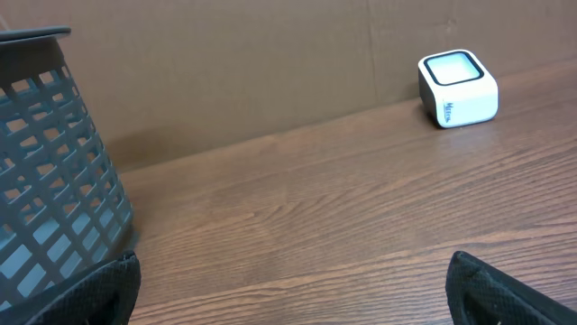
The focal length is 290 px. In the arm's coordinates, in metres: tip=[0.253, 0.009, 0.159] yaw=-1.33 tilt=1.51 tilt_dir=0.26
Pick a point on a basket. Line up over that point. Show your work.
Basket: pixel (54, 162)
Where the gripper would land: below the picture
Gap right in the picture ≈ -0.250 m
Gap up in the picture ≈ 0.190 m
Picture right, in the arm's axes = (cos(yaw), sin(yaw)) = (cos(-1.33), sin(-1.33)) = (0.238, -0.971)
Picture up, in the arm's axes = (-sin(yaw), cos(yaw)) = (0.971, 0.238)
Move = gap right × picture right + gap up × picture up = -0.250 × (0.238, -0.971) + 0.190 × (0.971, 0.238) = (0.125, 0.288) m
Goal = tip + move = (0.253, 0.009) + (0.125, 0.288) = (0.378, 0.297) m
Length of the move = √(0.125² + 0.288²) = 0.314 m
Lined up to begin with (within 0.02 m)? 0.314 ≥ 0.02, so no
